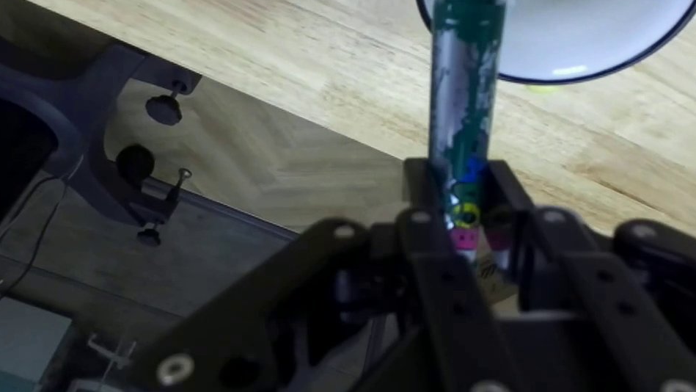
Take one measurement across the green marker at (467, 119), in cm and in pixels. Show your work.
True size ≈ 1.7 cm
Opposite edges: (430, 115), (490, 122)
Size in pixels = √((490 − 430)² + (122 − 115)²) = 60 px
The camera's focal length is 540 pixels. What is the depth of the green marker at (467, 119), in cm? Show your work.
Depth = focal length × true size ÷ size in pixels = 540 × 1.7 ÷ 60 = 15.3 cm
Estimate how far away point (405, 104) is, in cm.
38.0
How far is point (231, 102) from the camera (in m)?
1.53
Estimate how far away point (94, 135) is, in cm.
137.6
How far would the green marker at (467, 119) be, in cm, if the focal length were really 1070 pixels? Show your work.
Depth = focal length × true size ÷ size in pixels = 1070 × 1.7 ÷ 60 = 30.3 cm
